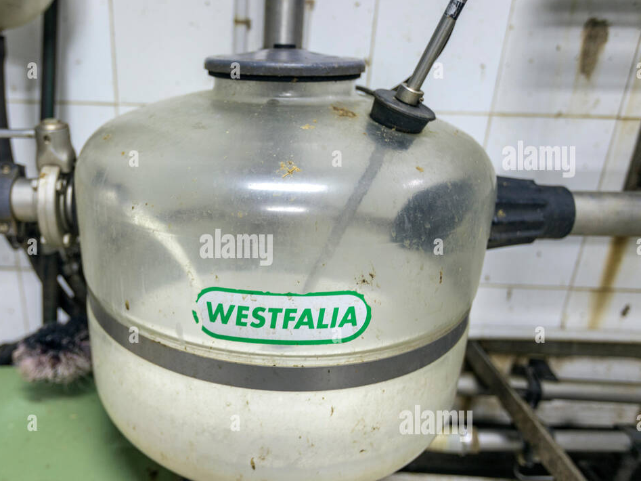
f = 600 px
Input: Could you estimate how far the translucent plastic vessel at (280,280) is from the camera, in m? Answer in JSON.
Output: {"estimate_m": 0.428}
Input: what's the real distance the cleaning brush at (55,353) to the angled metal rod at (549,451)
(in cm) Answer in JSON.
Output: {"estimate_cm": 58.6}
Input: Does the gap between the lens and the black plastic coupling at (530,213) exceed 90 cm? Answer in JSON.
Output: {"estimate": false}
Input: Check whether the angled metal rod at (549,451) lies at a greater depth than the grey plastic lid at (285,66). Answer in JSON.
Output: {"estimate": true}
